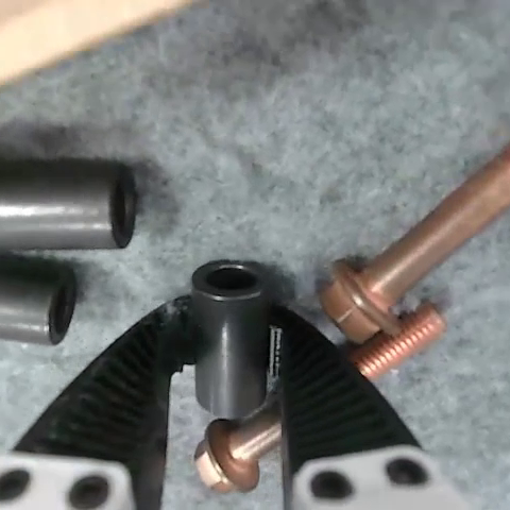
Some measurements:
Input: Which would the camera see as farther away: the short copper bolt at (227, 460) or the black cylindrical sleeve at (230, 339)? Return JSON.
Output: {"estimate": "short copper bolt"}
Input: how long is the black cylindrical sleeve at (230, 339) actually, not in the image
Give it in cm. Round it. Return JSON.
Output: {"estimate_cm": 3}
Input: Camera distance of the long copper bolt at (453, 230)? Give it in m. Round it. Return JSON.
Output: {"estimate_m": 0.09}
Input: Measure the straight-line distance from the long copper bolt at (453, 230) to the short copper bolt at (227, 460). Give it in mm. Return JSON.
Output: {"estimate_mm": 78}
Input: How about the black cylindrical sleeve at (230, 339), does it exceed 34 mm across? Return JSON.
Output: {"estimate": false}
